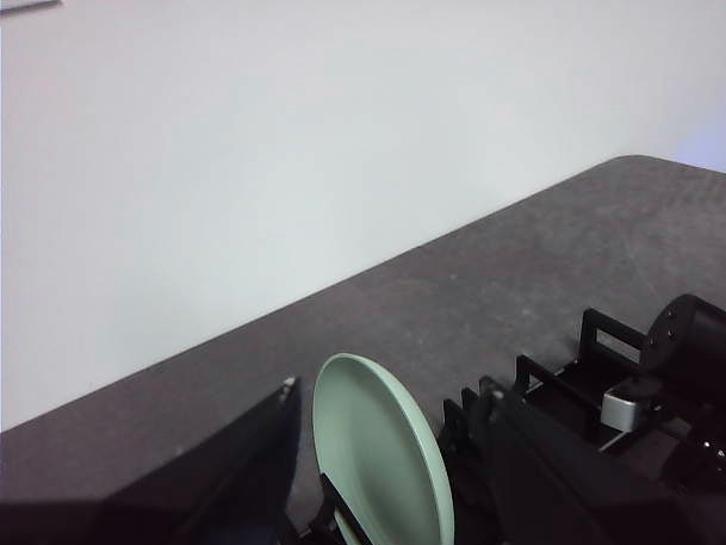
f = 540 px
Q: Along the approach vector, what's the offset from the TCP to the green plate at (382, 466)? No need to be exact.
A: 0.27 metres
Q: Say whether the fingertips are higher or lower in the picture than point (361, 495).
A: higher
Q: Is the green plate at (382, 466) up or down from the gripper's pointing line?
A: down
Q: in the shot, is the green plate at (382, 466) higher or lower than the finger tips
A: lower
